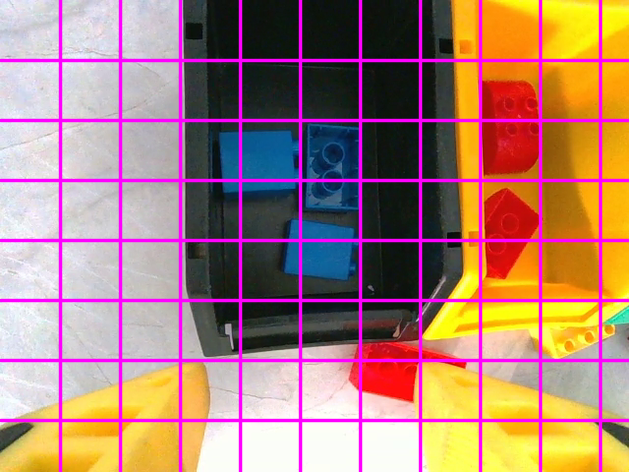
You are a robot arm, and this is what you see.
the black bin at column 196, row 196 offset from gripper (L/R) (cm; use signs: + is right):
-5
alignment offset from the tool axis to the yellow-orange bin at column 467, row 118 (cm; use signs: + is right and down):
7, -4
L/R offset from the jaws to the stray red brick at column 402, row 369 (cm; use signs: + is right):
5
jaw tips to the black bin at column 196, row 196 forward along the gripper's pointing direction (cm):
8
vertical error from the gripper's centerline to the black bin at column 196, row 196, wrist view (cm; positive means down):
-2
